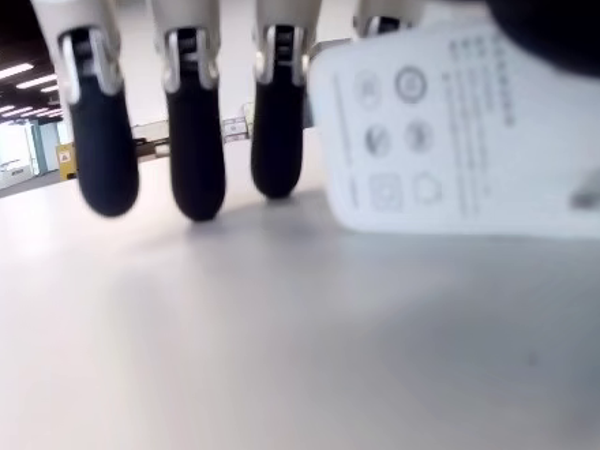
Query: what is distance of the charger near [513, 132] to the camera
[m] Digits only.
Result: 0.073
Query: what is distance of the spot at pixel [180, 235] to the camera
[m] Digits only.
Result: 0.117
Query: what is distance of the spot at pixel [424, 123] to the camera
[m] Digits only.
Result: 0.079
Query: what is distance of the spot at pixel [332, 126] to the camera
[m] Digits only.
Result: 0.087
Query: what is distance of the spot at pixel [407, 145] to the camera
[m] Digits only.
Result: 0.082
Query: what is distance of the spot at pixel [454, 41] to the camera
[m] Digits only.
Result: 0.073
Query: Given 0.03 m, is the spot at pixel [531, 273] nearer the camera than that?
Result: No.
